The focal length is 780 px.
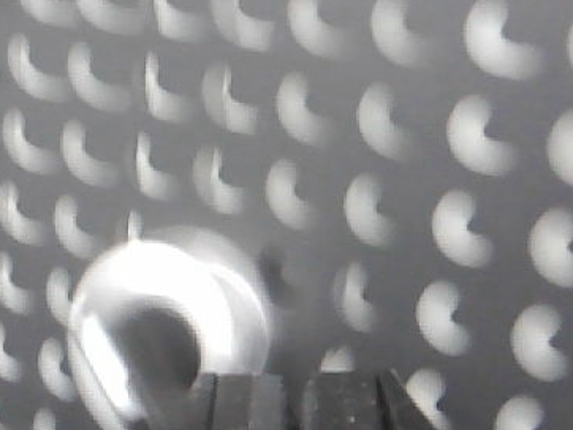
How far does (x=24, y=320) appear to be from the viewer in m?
0.181

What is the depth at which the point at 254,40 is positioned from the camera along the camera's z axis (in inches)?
6.17

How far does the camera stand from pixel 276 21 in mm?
155

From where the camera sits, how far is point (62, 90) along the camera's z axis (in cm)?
17.1

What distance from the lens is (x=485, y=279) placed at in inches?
5.75

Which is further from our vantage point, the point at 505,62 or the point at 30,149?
the point at 30,149

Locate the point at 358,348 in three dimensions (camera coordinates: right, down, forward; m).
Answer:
(0.014, 0.027, 0.158)

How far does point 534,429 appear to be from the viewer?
145 mm

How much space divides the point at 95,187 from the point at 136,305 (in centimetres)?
3.1

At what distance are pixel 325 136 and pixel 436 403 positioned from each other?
0.056 m

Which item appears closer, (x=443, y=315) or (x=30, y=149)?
(x=443, y=315)

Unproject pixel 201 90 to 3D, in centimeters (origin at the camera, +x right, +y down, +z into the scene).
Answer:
(-1.7, -2.5, 16.1)

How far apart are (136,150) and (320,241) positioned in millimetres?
44

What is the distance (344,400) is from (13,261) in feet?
0.343

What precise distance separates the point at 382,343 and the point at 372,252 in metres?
0.018

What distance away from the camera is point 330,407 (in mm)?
103

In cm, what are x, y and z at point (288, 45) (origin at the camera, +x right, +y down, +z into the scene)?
(0.0, -3.3, 15.5)

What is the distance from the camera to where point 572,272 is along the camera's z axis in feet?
0.461

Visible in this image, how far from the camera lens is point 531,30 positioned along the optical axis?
0.140 meters

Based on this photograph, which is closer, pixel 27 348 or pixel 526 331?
pixel 526 331

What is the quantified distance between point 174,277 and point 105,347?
2.0cm
